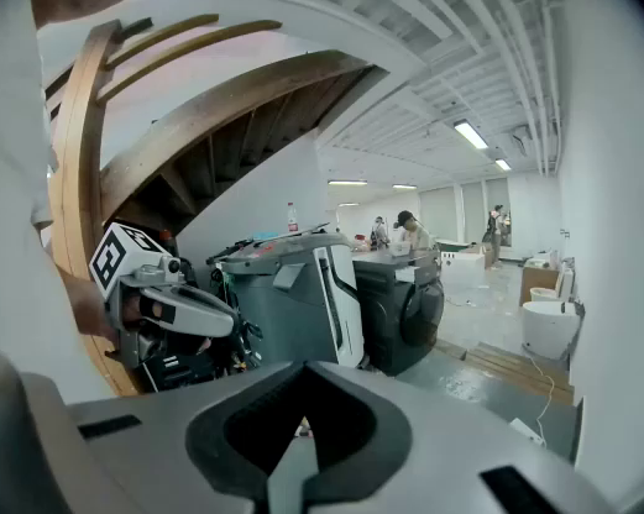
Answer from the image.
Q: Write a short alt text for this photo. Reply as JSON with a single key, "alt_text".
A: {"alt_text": "Wide-angle view from a gripper in a white room with a wooden staircase, a large grey bin, a dark front-loading appliance and people in the background"}
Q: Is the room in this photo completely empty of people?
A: No, several people can be seen in the room.
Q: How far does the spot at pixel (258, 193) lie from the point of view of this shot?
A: Approx. 1.99m
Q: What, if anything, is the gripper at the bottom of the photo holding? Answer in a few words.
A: Nothing that can be seen
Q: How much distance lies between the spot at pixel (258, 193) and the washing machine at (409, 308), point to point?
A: Approx. 1.86m
